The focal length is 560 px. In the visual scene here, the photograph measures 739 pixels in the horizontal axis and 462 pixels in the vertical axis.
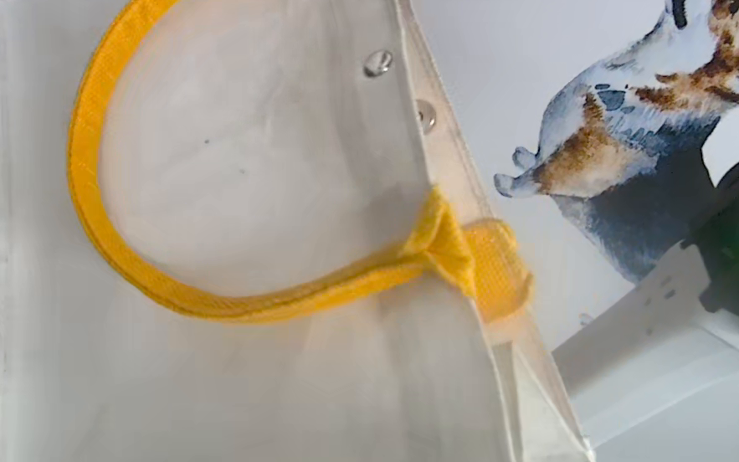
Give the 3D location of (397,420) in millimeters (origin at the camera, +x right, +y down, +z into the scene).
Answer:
(7, 55, 180)

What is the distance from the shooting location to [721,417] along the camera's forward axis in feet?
2.399

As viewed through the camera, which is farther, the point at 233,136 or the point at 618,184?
the point at 618,184

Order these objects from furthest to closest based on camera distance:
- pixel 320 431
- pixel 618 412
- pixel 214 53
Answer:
pixel 618 412
pixel 214 53
pixel 320 431

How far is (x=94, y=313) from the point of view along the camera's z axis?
22.3 cm

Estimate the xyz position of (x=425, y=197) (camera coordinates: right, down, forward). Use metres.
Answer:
(0.016, -0.010, 0.194)

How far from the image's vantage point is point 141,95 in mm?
242

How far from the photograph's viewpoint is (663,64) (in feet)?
2.384

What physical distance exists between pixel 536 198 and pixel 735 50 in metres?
0.231

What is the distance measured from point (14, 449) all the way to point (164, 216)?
12.1 centimetres

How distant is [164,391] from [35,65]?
184 mm

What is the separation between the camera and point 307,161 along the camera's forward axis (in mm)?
211

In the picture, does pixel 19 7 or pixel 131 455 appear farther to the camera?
pixel 19 7

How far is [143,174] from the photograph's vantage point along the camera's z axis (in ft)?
0.759

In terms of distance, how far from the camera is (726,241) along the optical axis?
35.4cm

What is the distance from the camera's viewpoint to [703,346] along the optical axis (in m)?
0.358

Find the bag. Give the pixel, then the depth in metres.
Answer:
(228, 369), 0.198 metres
